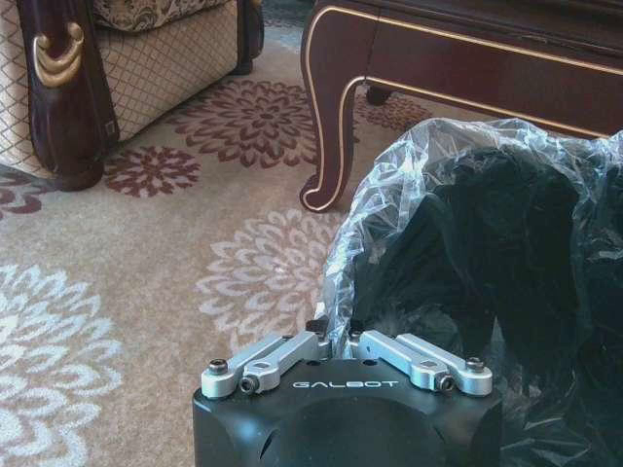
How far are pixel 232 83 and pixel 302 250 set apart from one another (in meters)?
0.798

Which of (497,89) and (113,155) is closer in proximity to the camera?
(497,89)

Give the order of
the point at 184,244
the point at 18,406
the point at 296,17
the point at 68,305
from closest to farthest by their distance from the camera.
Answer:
1. the point at 18,406
2. the point at 68,305
3. the point at 184,244
4. the point at 296,17

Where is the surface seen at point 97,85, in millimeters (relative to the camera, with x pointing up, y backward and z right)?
(300, -739, -417)

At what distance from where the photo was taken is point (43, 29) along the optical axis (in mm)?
606

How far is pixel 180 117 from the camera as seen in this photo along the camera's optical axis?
1122mm

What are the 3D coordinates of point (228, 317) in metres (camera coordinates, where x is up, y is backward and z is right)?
(-0.135, -0.658, -0.144)

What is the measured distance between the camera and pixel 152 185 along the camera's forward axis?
34.97 inches

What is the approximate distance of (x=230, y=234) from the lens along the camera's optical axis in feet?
2.648

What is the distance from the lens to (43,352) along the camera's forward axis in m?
0.556

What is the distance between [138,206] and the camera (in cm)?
82.8

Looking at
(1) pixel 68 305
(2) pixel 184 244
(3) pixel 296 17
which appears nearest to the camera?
(1) pixel 68 305

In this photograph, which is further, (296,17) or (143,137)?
(296,17)

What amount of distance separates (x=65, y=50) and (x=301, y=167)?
56.7 centimetres

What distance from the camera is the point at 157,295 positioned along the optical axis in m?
0.668

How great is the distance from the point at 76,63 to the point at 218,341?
21.40 inches

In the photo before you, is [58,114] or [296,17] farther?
[296,17]

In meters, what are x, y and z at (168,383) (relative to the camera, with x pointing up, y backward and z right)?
(-0.212, -0.558, -0.210)

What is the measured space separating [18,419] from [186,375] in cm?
20.7

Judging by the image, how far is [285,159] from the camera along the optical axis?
105.4 cm

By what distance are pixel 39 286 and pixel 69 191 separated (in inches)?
10.59

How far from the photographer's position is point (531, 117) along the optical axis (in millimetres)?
617

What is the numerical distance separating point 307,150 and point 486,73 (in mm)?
583
